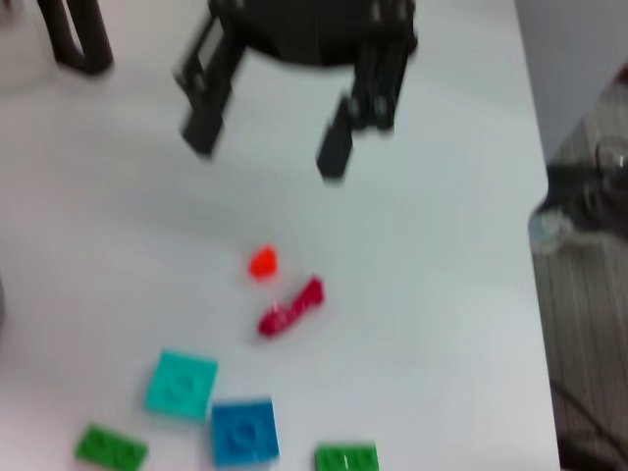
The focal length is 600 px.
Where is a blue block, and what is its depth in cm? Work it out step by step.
Pixel: (180, 390)
Edges: (174, 415), (188, 357)
Size in the image = sqrt((188 - 174)^2 + (415 - 357)^2) = 60 px
True size ≈ 3.1 cm
Distance = focal length * true size / size in the image = 600 * 3.1 / 60 = 31.0 cm
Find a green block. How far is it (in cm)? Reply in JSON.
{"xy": [101, 446], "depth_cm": 28.3}
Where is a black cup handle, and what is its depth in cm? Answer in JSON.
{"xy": [94, 59], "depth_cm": 41.6}
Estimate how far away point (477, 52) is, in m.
0.605
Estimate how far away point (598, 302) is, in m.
1.450
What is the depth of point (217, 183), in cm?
41.7
